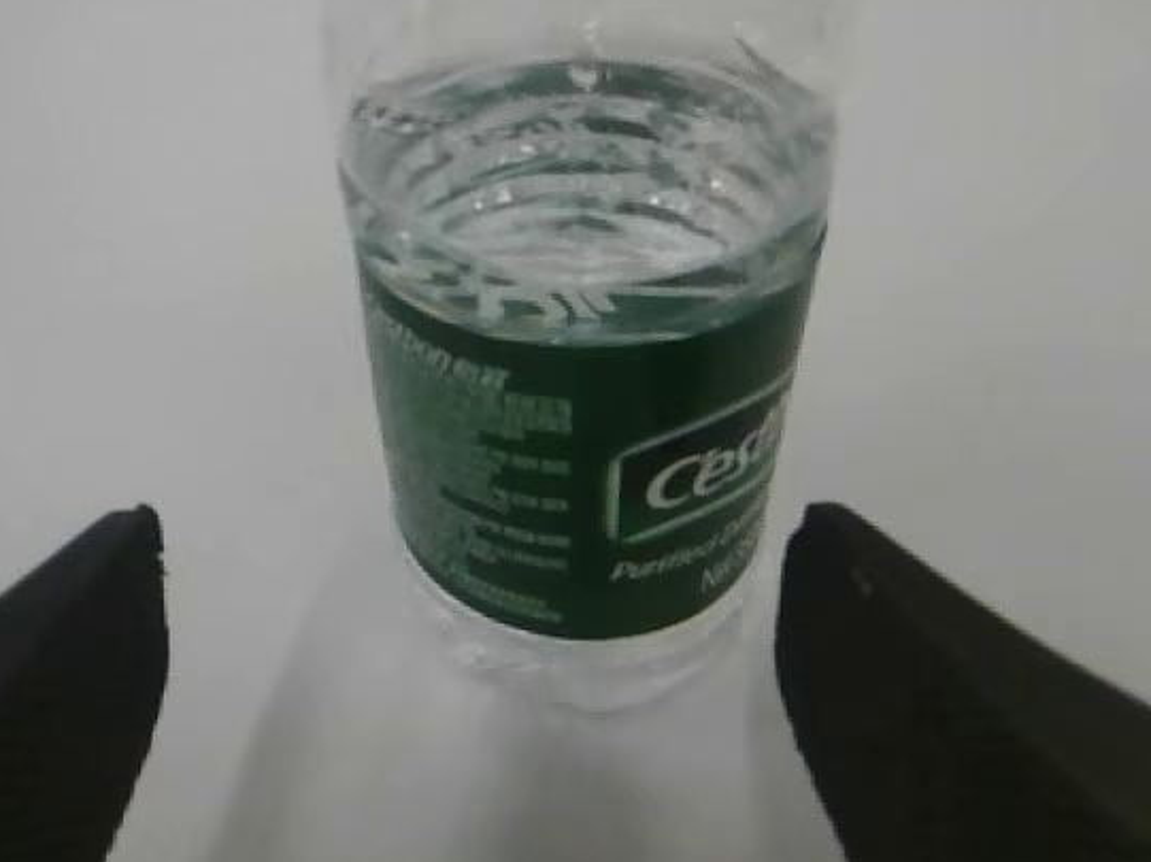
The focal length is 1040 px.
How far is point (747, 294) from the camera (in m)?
0.120
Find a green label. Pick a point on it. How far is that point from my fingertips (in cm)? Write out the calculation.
Where the fingertips would meet: at (464, 542), depth ≈ 12.1 cm
Green label: at (581, 488), depth ≈ 13.2 cm
Ahead = object depth − fingertip depth = 13.2 − 12.1 = 1.1 cm
Right of the fingertips ≈ 1.5 cm
Down from the fingertips ≈ -0.5 cm
Total distance = √(ahead² + right² + down²) = √(1.1² + 1.5² + (-0.5)²) = 1.9 cm
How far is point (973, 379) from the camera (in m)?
0.221
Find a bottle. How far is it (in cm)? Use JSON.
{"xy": [586, 41], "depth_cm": 35.2}
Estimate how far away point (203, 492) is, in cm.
21.4
